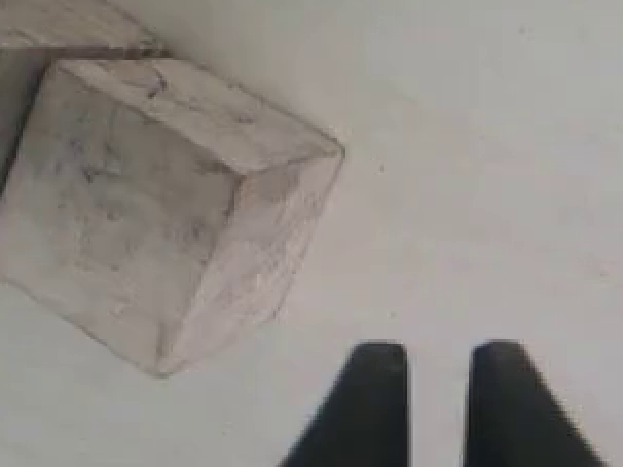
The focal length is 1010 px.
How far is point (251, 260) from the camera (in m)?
0.178
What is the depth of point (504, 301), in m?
0.187
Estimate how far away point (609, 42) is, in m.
0.176
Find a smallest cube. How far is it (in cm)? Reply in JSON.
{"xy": [159, 208], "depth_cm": 16.2}
